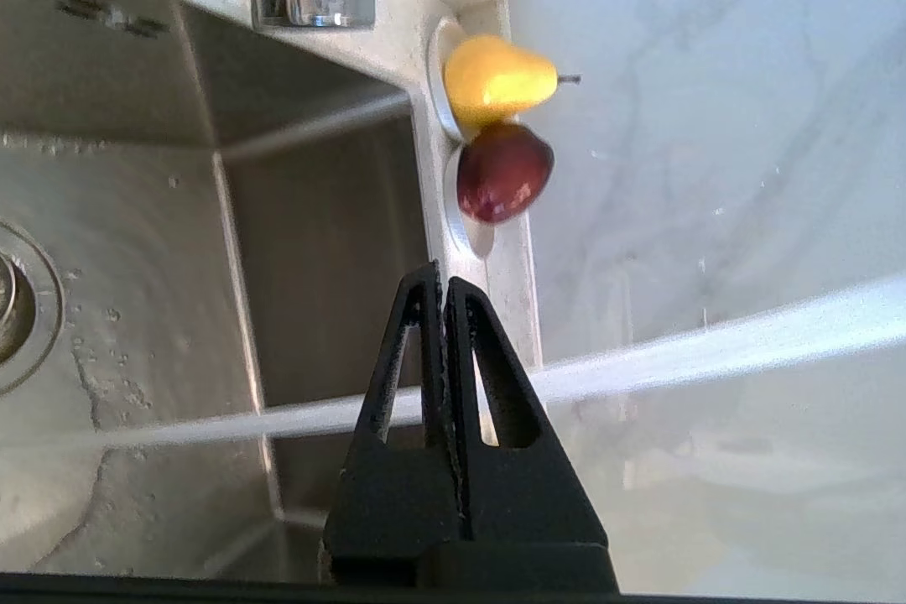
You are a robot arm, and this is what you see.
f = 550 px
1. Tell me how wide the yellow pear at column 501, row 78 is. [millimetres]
That'd be about 87 millimetres.
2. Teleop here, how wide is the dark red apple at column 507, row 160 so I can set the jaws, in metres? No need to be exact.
My estimate is 0.09 metres.
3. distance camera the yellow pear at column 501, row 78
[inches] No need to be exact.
The camera is 19 inches from the yellow pear at column 501, row 78.
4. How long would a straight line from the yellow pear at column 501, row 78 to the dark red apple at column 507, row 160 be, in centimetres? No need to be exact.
7 centimetres or so.
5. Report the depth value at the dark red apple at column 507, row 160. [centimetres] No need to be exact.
Close to 47 centimetres.
